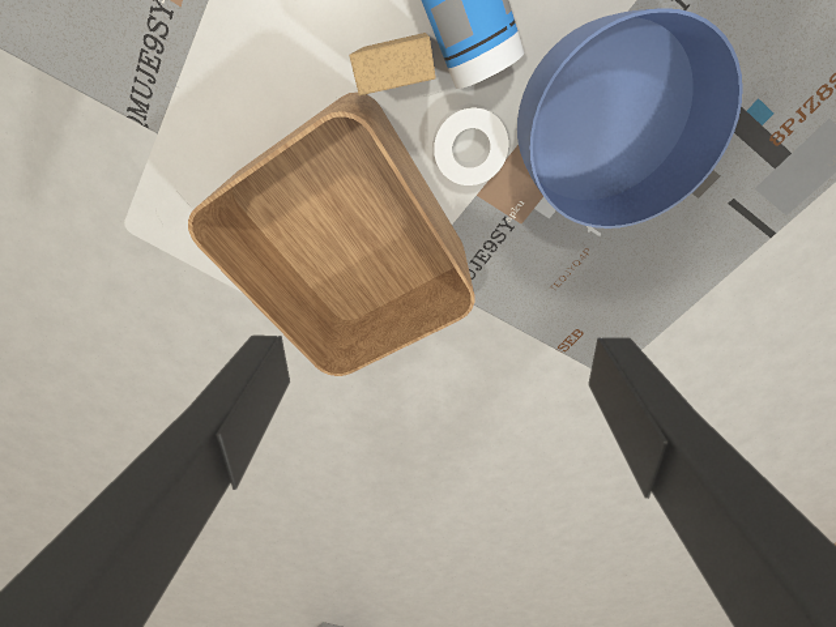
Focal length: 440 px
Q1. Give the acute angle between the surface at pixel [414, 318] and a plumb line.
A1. 0 degrees

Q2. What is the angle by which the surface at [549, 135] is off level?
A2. 0 degrees

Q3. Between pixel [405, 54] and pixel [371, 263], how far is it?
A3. 21 cm

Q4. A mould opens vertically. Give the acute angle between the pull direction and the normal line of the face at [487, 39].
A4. 7 degrees

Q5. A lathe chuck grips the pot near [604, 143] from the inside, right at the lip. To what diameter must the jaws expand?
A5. 14 cm

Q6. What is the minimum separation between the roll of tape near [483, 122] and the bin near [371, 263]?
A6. 2 cm

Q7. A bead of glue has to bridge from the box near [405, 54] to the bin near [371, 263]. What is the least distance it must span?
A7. 1 cm

